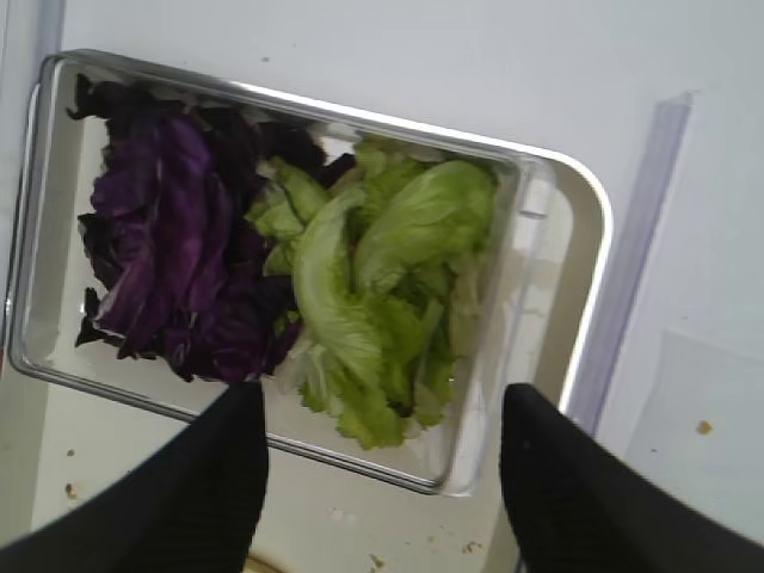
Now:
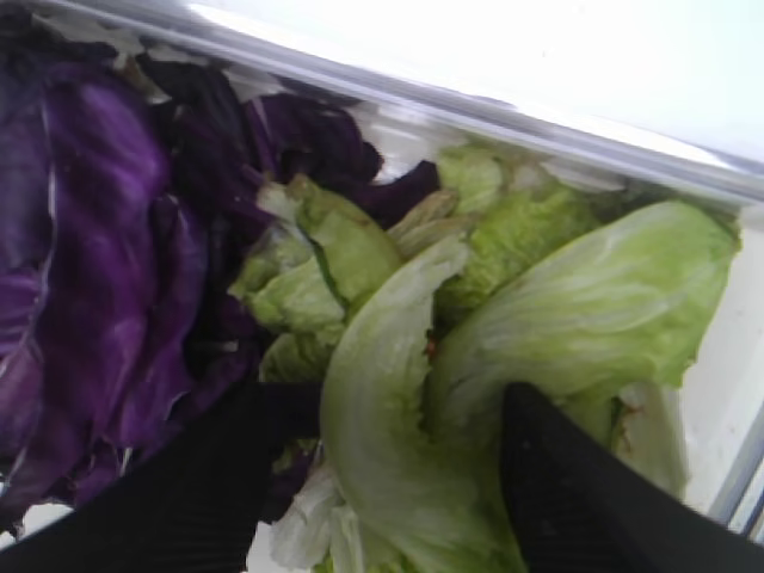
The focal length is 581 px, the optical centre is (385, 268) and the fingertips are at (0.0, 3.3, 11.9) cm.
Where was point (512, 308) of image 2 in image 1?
[385, 218]
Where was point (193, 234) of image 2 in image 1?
[226, 194]
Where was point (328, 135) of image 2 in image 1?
[294, 141]
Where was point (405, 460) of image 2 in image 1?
[339, 304]
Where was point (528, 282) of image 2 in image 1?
[391, 204]
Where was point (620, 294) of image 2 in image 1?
[432, 205]
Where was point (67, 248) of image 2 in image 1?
[165, 196]
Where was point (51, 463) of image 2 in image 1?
[156, 316]
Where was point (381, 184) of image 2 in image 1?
[324, 166]
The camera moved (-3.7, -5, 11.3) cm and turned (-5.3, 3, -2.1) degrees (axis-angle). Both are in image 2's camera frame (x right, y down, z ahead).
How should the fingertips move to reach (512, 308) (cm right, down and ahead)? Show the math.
In image 1: (385, 218)
Lens distortion: small
With the camera's turn undone = (385, 218) rotated by (5.3, -3, 2.1) degrees = (357, 163)
Shift in x = 357 − 512 = -155 px
Pixels from centre = 357 − 385 = -28 px
Depth = (focal length × move right − pixels from centre × move ahead) / shift = (581 × (-3.7) − (-28) × 11.3) / (-155) = (-2149.7 − (-316.4)) / (-155) = -1833.3 / (-155) = 11.8 cm
Right of the camera = (x − centre x) × depth / focal length = (512 − 385) × 11.8 / 581 = 2.6 cm
Down from the camera = (y − centre y) × depth / focal length = (308 − 268) × 11.8 / 581 = 0.8 cm
From the fingertips = (right, down, depth) − fingertips = (2.6, 0.8, 11.8) − (0.0, 3.3, 11.9) = (2.6, -2.5, -0.1) cm
Would closing now pinch that exact spot? no
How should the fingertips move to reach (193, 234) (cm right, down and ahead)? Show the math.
In image 1: (226, 194)
Lens distortion: small
With the camera's turn undone = (226, 194) rotated by (5.3, -3, 2.1) degrees = (194, 130)
Shift in y = 130 − 234 = -104 px
Pixels from centre = 130 − 268 = -138 px
Depth = (focal length × move down − pixels from centre × move ahead) / shift = (581 × (-5) − (-138) × 11.3) / (-104) = (-2905 − (-1559.4)) / (-104) = -1345.6 / (-104) = 12.9 cm
Right of the camera = (x − centre x) × depth / focal length = (193 − 385) × 12.9 / 581 = -4.3 cm
Down from the camera = (y − centre y) × depth / focal length = (234 − 268) × 12.9 / 581 = -0.8 cm
From the fingertips = (right, down, depth) − fingertips = (-4.3, -0.8, 12.9) − (0.0, 3.3, 11.9) = (-4.3, -4.1, 1.0) cm
Would closing now pinch that exact spot? no
